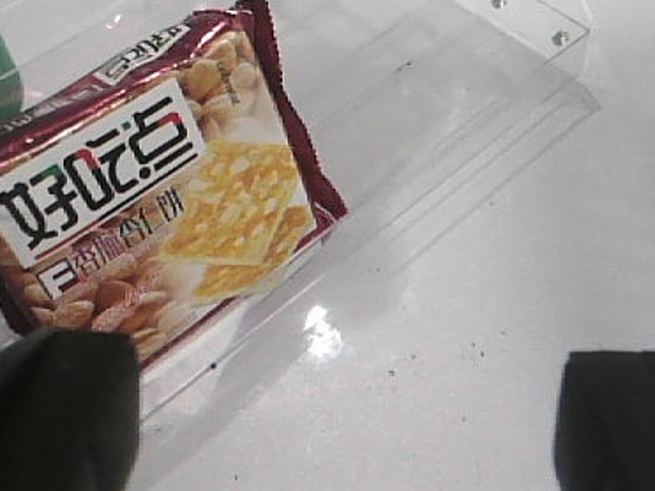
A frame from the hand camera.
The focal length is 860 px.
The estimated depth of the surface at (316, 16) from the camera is 51.5 centimetres.
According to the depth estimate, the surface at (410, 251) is 41.5 centimetres from the camera.
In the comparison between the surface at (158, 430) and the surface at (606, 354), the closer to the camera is the surface at (606, 354).
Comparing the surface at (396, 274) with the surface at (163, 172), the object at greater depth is the surface at (396, 274).
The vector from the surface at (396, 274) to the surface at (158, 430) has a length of 12.7 centimetres.
